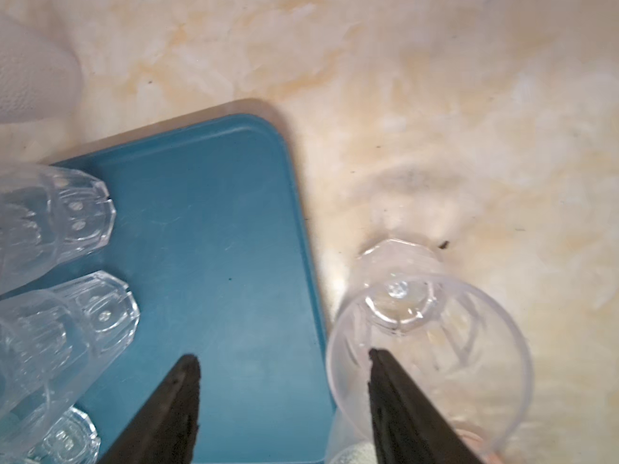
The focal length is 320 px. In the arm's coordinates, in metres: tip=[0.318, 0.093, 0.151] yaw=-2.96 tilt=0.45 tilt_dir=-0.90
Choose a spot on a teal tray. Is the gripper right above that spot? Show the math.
Teal tray: at (217, 215)
Where the gripper would land: (325, 261)
Offset right in the image ≈ -0.083 m
Offset up in the image ≈ 0.028 m
Image right, in the arm's axes = (cos(yaw), sin(yaw)) = (cos(-2.96), sin(-2.96)) = (-0.984, -0.181)
Image up, in the arm's axes = (-sin(yaw), cos(yaw)) = (0.181, -0.984)
Move = offset right · image right + offset up · image up = -0.083 · (-0.984, -0.181) + 0.028 · (0.181, -0.984) = (0.087, -0.013) m
Target = tip + move = (0.318, 0.093) + (0.087, -0.013) = (0.405, 0.080) m
Length of the move = √(0.087² + (-0.013)²) = 0.088 m
Lined up (within 0.02 m)? 0.088 ≥ 0.02, so no
